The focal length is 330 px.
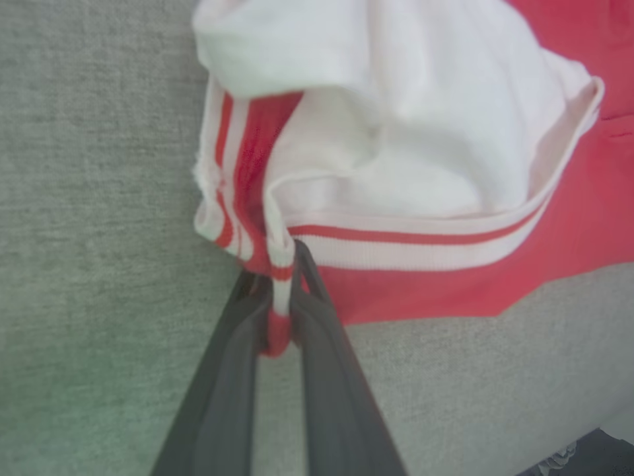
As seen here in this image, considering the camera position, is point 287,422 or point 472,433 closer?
point 287,422

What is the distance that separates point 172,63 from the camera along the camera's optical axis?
8.6 cm

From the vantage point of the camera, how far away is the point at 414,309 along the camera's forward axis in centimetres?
12.3

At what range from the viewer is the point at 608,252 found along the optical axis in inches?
6.79

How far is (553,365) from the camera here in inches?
6.97

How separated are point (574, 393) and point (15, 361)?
0.855 feet

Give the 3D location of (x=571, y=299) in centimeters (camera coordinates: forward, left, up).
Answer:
(17.3, -13.0, -3.2)

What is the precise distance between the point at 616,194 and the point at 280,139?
0.174m

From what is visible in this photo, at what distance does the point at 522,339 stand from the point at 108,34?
20.1 centimetres

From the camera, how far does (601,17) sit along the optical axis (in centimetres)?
14.7

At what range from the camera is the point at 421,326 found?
0.134 meters

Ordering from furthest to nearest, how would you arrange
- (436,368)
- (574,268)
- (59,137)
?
(574,268), (436,368), (59,137)

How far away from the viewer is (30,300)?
0.077 metres

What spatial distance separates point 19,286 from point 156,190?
4.2 cm

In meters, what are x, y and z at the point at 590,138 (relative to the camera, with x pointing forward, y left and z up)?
(0.150, -0.123, 0.045)

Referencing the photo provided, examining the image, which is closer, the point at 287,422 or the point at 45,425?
the point at 45,425

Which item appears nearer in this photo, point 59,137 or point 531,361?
point 59,137

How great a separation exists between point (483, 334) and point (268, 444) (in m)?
0.102

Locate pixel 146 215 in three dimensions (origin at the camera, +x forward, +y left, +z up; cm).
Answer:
(8.6, 4.7, 0.6)

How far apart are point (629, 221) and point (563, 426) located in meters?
0.120

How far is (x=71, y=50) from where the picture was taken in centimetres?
7.6

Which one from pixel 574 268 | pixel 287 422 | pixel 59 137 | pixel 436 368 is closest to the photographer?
pixel 59 137

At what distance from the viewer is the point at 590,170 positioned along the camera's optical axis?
6.09 inches
